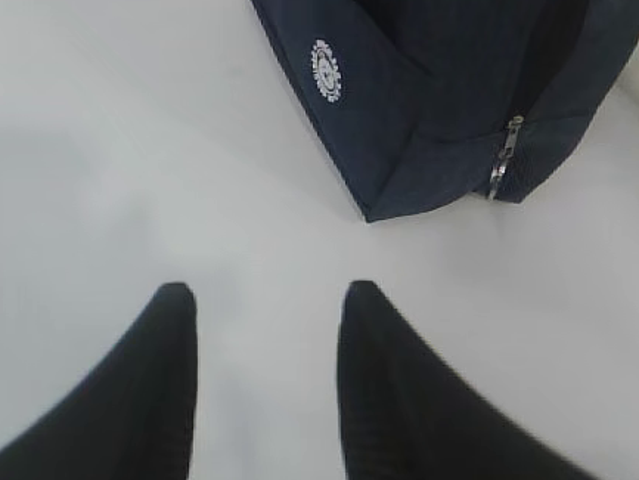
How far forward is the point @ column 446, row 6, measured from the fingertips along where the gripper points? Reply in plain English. It's 16.3 centimetres.
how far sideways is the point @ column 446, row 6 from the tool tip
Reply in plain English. About 6.5 centimetres to the right, I think.
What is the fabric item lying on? A plain pale surface
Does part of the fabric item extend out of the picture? Yes, it is cut off at the top edge.
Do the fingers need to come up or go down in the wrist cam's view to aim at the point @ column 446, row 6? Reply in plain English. Move up in the image.
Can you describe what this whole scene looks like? A dark navy fabric item with a small pale round emblem and a metal fastener lies at the top of the view, partly cut off by the edge. It rests on a plain, pale surface that is otherwise mostly empty. Two dark gripper fingers reach in from the bottom.
